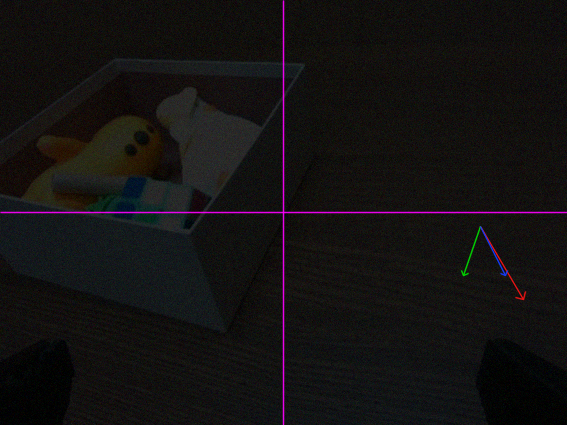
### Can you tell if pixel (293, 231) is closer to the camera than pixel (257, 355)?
no

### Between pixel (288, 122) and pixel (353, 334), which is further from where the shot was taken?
pixel (288, 122)

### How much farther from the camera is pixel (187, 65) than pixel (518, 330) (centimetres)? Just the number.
12.0

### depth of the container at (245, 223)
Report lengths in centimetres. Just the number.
26.9

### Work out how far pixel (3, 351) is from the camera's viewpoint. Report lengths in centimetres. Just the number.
28.0

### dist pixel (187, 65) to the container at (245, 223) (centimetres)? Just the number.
18.1

